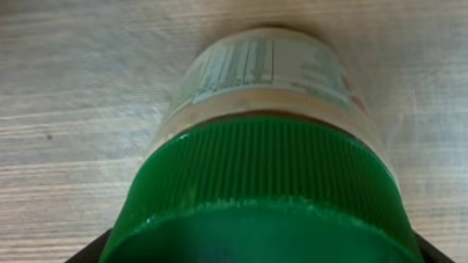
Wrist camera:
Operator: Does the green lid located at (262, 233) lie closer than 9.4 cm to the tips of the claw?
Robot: yes
